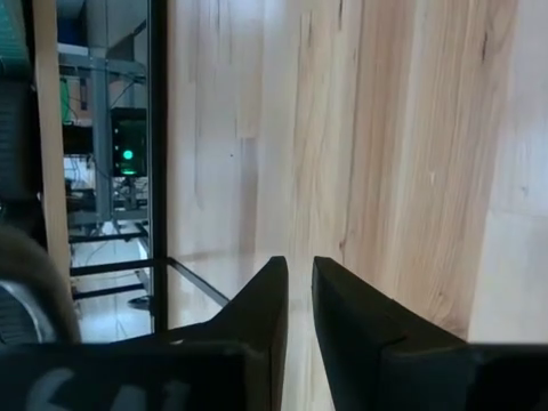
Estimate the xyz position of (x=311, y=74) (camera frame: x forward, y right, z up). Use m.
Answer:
(0.235, 0.023, 0.083)

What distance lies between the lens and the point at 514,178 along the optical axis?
14.0 cm

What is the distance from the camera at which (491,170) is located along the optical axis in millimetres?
147

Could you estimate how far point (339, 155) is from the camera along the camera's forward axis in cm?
21.8

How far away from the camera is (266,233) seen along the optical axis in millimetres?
291

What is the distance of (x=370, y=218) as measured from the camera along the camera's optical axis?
0.661ft

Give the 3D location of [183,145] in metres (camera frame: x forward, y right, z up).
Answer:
(0.434, -0.107, 0.070)

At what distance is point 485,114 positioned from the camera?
5.81 inches

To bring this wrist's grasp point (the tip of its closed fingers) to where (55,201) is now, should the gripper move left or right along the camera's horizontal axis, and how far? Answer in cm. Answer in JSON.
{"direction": "left", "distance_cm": 15.1}

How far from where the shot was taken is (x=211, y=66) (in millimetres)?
357

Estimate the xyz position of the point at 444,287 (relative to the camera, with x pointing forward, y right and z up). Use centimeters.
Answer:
(16.7, 7.7, -3.7)

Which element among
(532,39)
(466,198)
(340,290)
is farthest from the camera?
(466,198)

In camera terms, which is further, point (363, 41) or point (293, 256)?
point (293, 256)

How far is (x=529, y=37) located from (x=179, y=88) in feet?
1.211

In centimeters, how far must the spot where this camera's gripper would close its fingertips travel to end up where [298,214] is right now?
14.7

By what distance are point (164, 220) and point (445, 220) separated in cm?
40.3

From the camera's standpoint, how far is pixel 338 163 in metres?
0.219

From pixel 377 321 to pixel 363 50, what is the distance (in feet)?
0.556

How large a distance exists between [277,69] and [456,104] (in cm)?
14.2

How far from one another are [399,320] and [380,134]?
0.141 metres

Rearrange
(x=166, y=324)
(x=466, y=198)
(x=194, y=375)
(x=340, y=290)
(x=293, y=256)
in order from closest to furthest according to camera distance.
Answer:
(x=194, y=375) < (x=340, y=290) < (x=466, y=198) < (x=293, y=256) < (x=166, y=324)

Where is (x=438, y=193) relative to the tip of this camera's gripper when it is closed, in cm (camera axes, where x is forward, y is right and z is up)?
(5.7, 6.6, 2.6)

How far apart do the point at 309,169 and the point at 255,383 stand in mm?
211

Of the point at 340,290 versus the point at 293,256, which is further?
the point at 293,256

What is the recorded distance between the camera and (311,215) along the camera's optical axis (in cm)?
24.4

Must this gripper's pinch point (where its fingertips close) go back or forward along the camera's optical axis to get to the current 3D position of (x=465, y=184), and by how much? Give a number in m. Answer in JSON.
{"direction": "forward", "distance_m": 0.047}

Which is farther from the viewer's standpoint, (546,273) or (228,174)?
(228,174)
